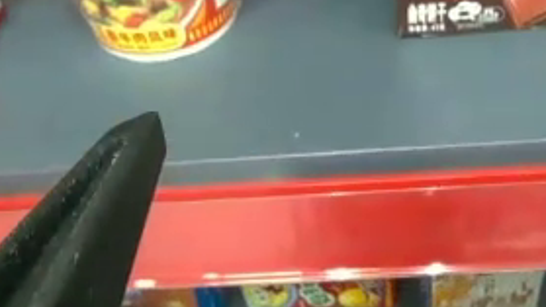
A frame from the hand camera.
viewer distance to the surface at (49, 276) (m) = 0.087
the surface at (396, 171) z-depth (m) = 0.233
the surface at (184, 36) observed depth (m) = 0.285
the surface at (455, 202) depth value (m) = 0.224
further back: the surface at (419, 149) or the surface at (480, 43) = surface at (480, 43)
direct distance the surface at (49, 276)–the surface at (419, 149) (m) = 0.166
the surface at (390, 196) depth (m) = 0.227
the surface at (480, 43) / the surface at (396, 171) distance (m) = 0.077
